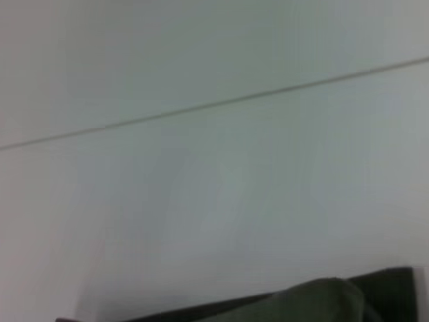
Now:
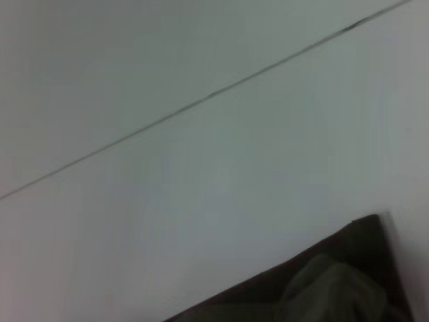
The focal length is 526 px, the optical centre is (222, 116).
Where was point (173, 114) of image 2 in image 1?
[237, 100]
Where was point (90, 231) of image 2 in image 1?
[135, 191]
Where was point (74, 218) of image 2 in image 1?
[120, 175]
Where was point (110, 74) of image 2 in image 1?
[177, 46]
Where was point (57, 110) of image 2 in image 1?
[117, 68]
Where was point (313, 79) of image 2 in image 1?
[389, 99]
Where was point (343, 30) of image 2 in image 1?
[428, 59]
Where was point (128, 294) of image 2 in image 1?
[166, 258]
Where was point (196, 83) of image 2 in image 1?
[266, 75]
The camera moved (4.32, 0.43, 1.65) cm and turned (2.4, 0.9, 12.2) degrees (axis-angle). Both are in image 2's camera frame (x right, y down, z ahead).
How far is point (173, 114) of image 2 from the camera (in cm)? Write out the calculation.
In image 1: (237, 100)
Lens distortion: small
Without the rotation = (237, 100) rotated by (-2.4, -0.9, -12.2) degrees = (227, 120)
Parallax in x = 227 − 173 = 54 px
Pixels from centre = 227 − 222 = 5 px
Depth = (focal length × move right − pixels from centre × move ahead) / parallax = (526 × 4.32 − 5 × 1.65) / 54 = (2272.32 − 8.25) / 54 = 2264.07 / 54 = 41.9 cm
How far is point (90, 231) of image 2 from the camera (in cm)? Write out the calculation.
In image 1: (135, 191)
Lens distortion: small
Without the rotation = (135, 191) rotated by (-2.4, -0.9, -12.2) degrees = (146, 231)
Parallax in x = 146 − 90 = 56 px
Pixels from centre = 146 − 222 = -76 px
Depth = (focal length × move right − pixels from centre × move ahead) / parallax = (526 × 4.32 − (-76) × 1.65) / 56 = (2272.32 − (-125.4)) / 56 = 2397.72 / 56 = 42.8 cm
